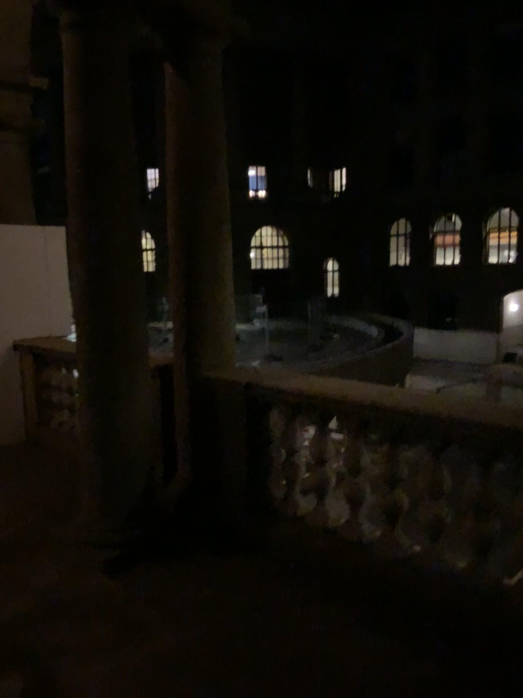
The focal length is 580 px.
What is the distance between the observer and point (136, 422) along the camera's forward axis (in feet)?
11.0

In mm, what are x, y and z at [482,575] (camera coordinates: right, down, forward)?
(967, 1019, 2547)

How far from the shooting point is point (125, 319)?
126 inches

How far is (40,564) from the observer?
3.23 m

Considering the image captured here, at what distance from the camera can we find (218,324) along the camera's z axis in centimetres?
369

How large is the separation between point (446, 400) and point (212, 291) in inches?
65.9

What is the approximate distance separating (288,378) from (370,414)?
61 cm

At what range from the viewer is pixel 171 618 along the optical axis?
269 cm

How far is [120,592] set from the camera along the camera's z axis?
9.64 feet

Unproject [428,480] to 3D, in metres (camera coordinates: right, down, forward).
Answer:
(0.77, 0.64, 2.70)

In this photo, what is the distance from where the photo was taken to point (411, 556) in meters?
2.78

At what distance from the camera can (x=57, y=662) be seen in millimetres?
2426

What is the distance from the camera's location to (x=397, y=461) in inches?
110

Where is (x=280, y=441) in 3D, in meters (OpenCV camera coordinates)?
(0.12, 0.58, 3.38)
